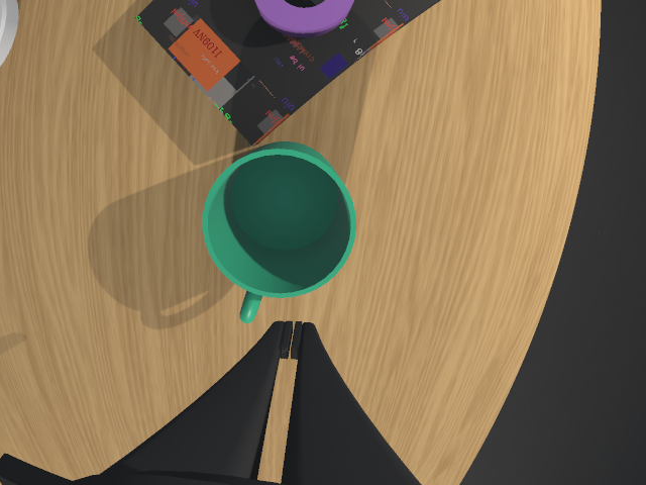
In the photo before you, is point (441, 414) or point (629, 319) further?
point (629, 319)

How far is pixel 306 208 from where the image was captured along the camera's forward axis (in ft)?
0.872

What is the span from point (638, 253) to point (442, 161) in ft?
4.454

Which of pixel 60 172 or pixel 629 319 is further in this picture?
pixel 629 319

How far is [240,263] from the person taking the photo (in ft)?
0.730

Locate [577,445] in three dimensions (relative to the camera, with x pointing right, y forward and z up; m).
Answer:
(1.303, 1.389, -1.042)

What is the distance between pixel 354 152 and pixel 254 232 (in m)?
0.093

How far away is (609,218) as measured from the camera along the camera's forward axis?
0.994m

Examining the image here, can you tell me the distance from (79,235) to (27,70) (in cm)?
15.1

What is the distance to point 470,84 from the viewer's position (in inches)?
9.70

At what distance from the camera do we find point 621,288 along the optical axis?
1.090m

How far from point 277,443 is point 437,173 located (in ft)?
0.993

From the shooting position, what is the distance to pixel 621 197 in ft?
3.192

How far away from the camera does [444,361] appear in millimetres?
323

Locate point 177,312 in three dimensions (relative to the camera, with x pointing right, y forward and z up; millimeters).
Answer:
(-122, 291, -59)

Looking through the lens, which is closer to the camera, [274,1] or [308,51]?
[274,1]

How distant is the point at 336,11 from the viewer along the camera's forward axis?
0.597ft
